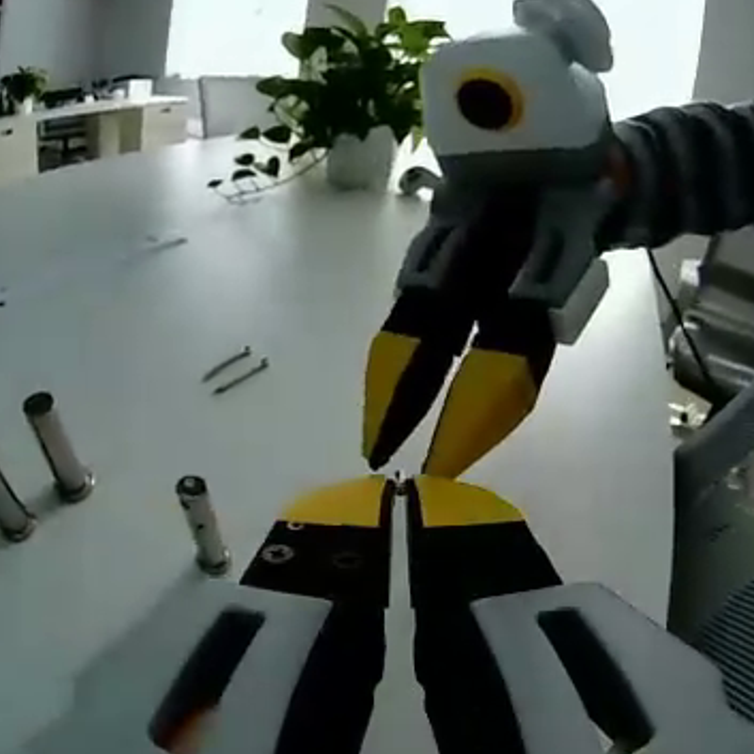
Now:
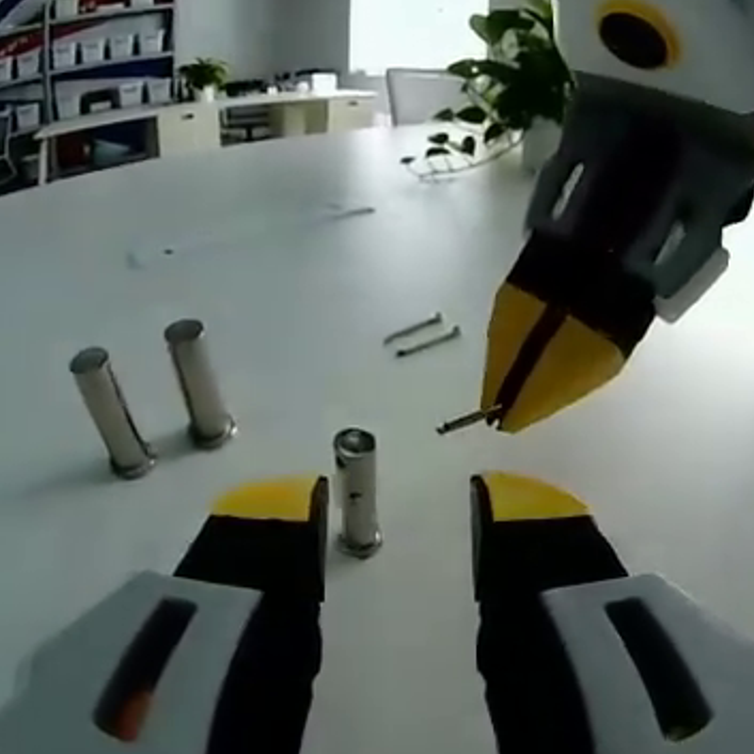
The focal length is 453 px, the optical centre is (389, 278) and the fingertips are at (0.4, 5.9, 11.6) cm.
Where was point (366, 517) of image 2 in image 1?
[213, 542]
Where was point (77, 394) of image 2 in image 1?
out of view
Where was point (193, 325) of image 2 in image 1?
[45, 398]
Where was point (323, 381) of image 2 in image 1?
[159, 426]
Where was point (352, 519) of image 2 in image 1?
[203, 544]
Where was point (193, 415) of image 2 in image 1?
[57, 474]
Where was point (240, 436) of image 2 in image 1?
[96, 486]
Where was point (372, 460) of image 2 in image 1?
[206, 499]
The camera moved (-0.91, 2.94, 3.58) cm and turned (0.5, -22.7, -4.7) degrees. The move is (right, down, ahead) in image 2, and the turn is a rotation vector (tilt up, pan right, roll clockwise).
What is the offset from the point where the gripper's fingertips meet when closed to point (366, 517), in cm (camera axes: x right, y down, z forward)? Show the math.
Same point in image 1: (213, 542)
Lens distortion: too large to triangulate
Estimated depth ≈ 14.8 cm
Right of the camera ≈ -0.8 cm
Down from the camera ≈ 8.7 cm
Offset = (right, down, depth) - fingertips = (-0.8, 8.7, 14.8) - (0.4, 5.9, 11.6) = (-1.2, 2.8, 3.2) cm
Between the fingers? no
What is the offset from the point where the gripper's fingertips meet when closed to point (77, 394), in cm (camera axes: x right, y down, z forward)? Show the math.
Same point in image 1: out of view, so can't triangulate
Estimated depth ≈ 22.7 cm
Right of the camera ≈ -19.5 cm
Down from the camera ≈ 7.2 cm
Offset = (right, down, depth) - fingertips = (-19.5, 7.2, 22.7) - (0.4, 5.9, 11.6) = (-19.9, 1.3, 11.1) cm
Between the fingers? no
